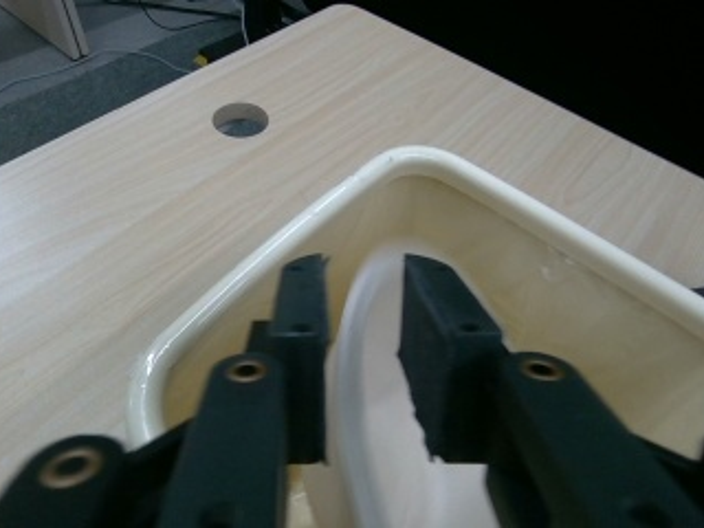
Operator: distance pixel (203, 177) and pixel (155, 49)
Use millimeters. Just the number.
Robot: 1438
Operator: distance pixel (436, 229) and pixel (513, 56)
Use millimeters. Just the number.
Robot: 686
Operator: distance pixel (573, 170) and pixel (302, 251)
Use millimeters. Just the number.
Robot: 358
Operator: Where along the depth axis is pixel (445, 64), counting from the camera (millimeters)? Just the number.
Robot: 518
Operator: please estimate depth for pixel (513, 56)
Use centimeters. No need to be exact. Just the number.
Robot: 78
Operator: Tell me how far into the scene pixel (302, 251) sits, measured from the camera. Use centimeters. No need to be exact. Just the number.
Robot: 17
